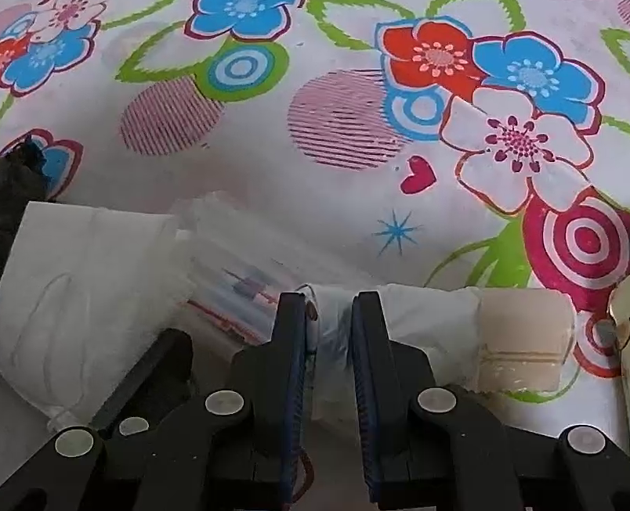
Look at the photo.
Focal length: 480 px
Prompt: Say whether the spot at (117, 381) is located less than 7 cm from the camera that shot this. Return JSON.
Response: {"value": false}

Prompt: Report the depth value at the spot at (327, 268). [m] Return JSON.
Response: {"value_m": 0.166}

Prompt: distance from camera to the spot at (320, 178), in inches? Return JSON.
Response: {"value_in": 7.5}

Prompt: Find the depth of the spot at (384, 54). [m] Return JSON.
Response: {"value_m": 0.224}

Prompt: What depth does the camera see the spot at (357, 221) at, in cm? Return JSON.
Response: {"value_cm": 17.8}

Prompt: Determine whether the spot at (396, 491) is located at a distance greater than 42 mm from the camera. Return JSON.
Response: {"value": true}

